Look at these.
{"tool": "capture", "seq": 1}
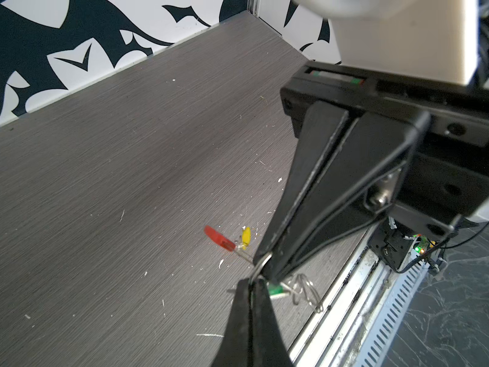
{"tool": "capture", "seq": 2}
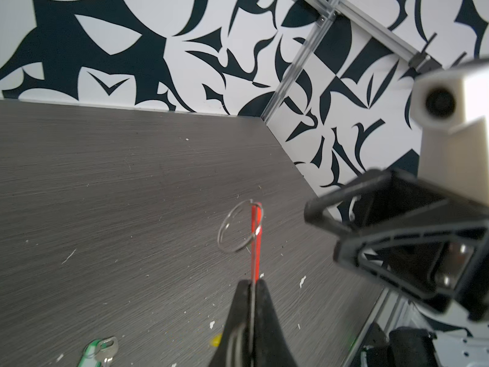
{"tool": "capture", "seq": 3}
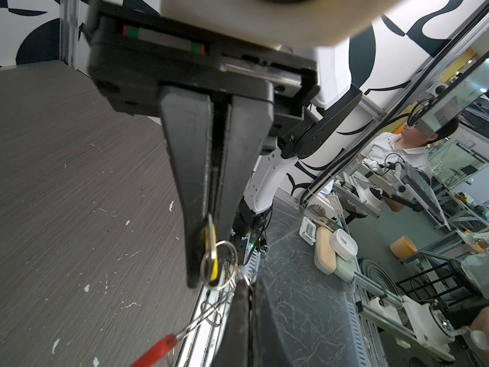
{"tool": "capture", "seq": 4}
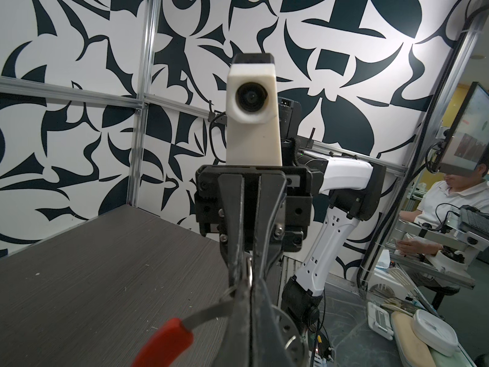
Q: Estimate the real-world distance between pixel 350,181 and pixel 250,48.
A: 23.1 inches
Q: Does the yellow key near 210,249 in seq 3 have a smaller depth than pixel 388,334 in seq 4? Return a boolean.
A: true
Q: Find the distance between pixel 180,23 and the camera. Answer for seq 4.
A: 30.0 inches
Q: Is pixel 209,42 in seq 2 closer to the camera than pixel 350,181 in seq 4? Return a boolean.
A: false
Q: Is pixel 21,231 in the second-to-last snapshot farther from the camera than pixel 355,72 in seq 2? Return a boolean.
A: false
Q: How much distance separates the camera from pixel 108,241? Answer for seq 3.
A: 17.0 inches
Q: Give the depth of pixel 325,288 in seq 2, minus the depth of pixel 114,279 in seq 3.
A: 4.3 inches
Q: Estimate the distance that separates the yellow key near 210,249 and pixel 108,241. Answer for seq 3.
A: 17.5 inches
